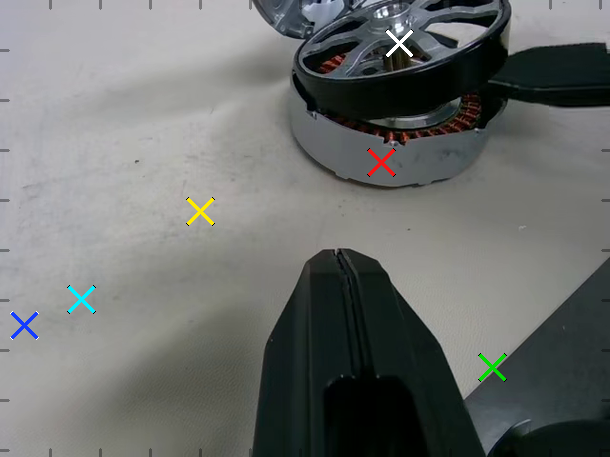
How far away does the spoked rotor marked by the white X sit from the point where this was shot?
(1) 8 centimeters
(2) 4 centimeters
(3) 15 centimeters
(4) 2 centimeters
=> 3
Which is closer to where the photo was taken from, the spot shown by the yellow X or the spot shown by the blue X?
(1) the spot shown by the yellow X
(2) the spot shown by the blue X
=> 2
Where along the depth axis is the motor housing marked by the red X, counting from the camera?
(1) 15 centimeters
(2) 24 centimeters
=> 1
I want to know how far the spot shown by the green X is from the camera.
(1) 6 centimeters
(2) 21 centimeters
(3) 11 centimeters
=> 3
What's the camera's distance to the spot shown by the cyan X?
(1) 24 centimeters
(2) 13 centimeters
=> 2
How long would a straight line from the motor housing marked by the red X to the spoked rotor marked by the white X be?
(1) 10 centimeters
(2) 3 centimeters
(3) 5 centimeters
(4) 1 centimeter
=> 3
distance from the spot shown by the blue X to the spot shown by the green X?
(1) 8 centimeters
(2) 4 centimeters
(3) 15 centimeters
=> 3
